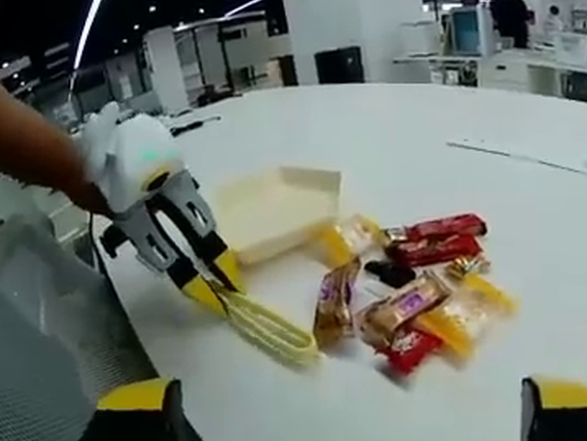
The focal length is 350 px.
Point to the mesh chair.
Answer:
[15, 343]

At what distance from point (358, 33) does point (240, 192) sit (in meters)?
2.823

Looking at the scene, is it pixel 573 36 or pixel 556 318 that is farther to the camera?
pixel 573 36

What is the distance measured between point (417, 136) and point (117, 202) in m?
0.573

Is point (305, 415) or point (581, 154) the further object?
point (581, 154)

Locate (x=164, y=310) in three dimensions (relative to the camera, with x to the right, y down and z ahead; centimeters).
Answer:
(-14.1, 9.4, 34.7)

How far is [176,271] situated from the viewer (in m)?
0.294

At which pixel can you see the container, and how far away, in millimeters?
(276, 209), 483 millimeters

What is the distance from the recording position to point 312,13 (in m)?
2.991

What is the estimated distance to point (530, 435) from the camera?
2.61 inches

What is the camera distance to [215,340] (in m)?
0.295

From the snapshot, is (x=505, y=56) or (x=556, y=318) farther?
(x=505, y=56)

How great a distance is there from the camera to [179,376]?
0.867 feet

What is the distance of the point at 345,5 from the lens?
269.0cm

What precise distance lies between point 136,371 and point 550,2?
7.210 meters

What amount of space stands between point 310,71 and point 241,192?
10.545 ft

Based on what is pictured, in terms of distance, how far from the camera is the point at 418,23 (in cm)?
236.4

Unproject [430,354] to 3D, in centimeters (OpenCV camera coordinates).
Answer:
(9.7, 9.9, 22.4)

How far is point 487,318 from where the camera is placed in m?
0.230
